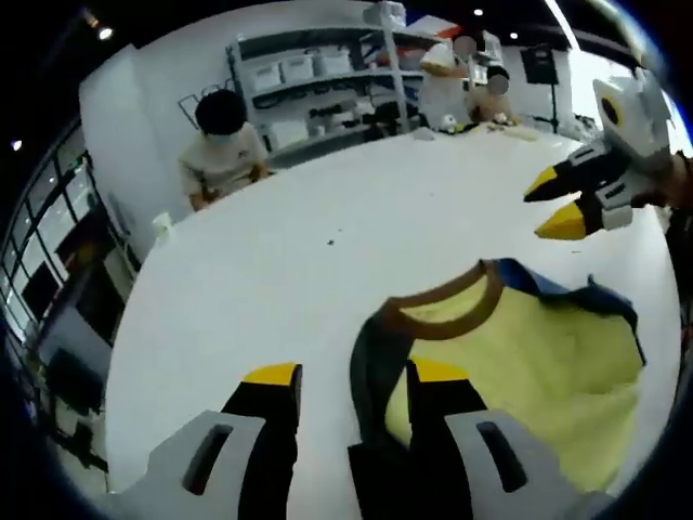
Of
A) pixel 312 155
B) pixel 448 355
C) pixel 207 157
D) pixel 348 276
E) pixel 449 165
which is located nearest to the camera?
pixel 448 355

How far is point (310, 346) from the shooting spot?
21.9 centimetres

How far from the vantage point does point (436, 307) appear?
21.8 centimetres

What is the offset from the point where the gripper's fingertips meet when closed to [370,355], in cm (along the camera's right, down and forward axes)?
(1.8, 2.8, 5.8)

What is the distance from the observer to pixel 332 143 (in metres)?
2.21

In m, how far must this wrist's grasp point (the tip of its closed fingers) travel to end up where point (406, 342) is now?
0.09

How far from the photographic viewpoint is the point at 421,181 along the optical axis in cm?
48.4

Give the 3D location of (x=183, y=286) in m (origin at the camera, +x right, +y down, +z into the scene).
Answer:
(-0.313, 0.046, 0.344)

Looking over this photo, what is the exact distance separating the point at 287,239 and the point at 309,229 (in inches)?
1.71

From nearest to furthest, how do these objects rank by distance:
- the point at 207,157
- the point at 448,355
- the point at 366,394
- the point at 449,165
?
the point at 366,394, the point at 448,355, the point at 449,165, the point at 207,157

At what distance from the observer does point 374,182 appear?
1.714 feet

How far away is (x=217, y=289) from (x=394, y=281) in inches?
10.57

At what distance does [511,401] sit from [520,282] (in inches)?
5.49

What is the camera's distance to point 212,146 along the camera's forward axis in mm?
848

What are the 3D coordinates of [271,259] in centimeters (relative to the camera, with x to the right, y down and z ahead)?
(-12.8, -0.4, 35.2)

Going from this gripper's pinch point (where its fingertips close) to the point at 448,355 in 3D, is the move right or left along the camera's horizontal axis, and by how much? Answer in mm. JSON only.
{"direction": "right", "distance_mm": 86}

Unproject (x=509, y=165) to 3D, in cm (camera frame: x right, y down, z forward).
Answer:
(46.2, -28.3, 51.9)

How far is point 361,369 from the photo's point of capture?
0.558 ft

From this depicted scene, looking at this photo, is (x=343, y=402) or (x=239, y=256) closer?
(x=343, y=402)

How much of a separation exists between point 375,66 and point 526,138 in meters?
1.92

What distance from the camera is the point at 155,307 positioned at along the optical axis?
31.3 cm

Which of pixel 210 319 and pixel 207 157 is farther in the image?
pixel 207 157

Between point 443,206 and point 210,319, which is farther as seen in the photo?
point 443,206

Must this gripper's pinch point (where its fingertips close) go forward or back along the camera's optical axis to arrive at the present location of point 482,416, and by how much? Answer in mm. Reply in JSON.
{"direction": "back", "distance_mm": 70}

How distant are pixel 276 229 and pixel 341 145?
2205mm

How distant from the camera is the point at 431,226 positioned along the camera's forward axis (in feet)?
1.11

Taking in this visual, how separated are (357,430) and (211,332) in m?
0.22
